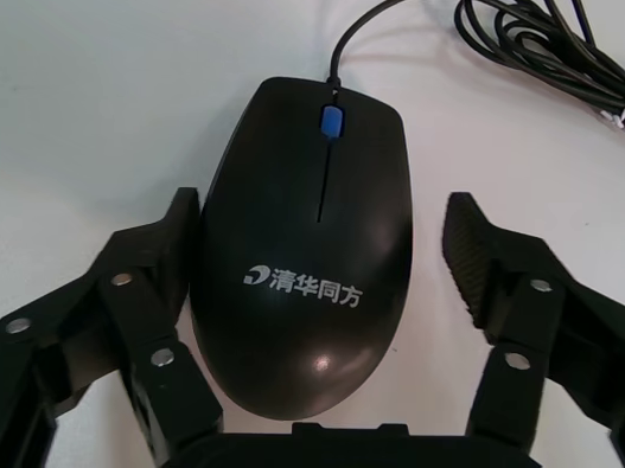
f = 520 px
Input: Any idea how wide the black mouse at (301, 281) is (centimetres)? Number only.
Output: 5.5
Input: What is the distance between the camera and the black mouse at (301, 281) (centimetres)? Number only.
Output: 12.4
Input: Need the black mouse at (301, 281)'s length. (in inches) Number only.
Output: 3.8
